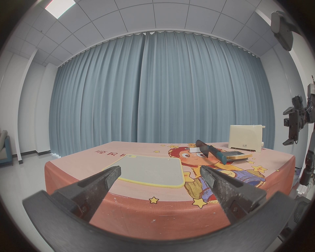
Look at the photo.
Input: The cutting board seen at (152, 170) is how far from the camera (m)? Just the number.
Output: 0.258
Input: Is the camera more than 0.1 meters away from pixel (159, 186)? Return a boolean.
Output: true
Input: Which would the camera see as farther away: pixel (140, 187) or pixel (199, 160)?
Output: pixel (199, 160)
